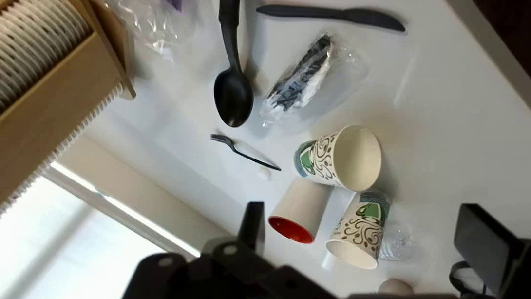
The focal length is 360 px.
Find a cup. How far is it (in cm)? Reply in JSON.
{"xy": [338, 160], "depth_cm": 45.8}
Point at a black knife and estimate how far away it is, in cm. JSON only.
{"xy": [364, 16], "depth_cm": 34.3}
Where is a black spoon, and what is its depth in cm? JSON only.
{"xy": [232, 86], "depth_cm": 49.9}
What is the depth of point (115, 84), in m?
0.591
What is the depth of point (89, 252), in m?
1.099
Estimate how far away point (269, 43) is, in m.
0.432
